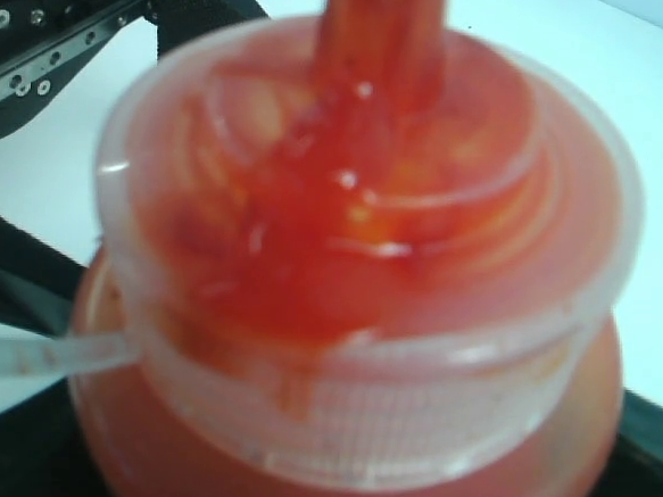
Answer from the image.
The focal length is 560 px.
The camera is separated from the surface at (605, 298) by 25.9 cm.
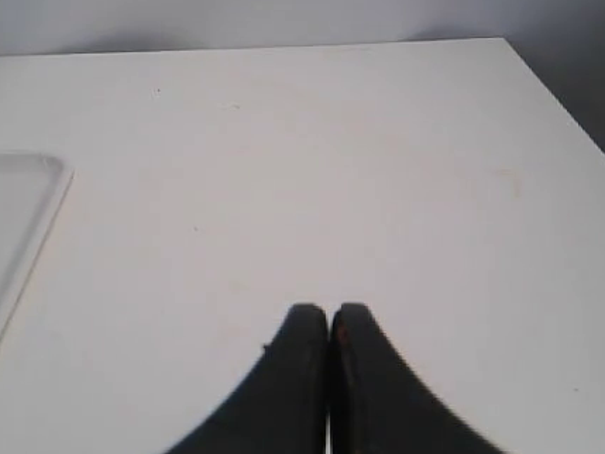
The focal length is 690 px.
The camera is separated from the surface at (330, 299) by 39.3 cm.
